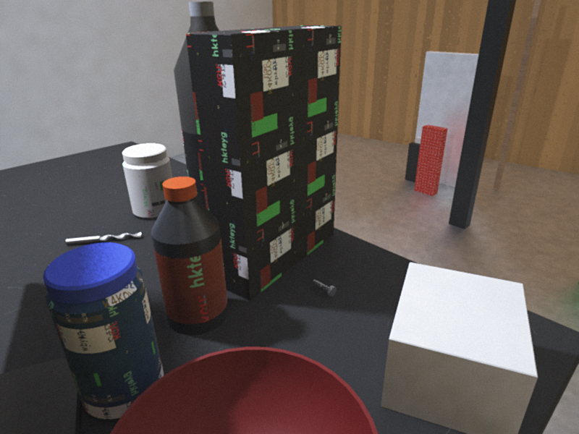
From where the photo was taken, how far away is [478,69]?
7.026 ft

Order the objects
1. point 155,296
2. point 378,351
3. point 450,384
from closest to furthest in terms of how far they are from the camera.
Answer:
point 450,384, point 378,351, point 155,296

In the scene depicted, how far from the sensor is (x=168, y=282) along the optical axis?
1.322 feet

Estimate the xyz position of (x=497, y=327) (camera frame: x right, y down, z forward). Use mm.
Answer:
(163, 86, 322)

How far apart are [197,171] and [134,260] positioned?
0.28 meters

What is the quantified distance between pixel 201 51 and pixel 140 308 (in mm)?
231

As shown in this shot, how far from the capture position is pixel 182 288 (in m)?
0.40

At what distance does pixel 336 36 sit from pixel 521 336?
36.8 centimetres

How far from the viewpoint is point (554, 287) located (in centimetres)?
197.0

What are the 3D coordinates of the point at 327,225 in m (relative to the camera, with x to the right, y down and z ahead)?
(0.054, 0.012, 0.589)

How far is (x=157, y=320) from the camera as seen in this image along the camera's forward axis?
0.45 meters

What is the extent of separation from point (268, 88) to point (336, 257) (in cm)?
25.1

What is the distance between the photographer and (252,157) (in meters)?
0.41

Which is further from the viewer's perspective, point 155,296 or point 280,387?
point 155,296

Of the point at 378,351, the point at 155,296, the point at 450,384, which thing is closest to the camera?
the point at 450,384

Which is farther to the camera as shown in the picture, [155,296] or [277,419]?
[155,296]

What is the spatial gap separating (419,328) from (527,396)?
8.3 cm

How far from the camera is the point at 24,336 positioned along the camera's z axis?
1.410ft

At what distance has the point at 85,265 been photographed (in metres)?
0.30

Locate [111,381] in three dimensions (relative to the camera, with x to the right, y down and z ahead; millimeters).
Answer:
(-137, 127, 317)

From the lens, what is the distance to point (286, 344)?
1.357ft

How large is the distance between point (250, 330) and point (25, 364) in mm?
217
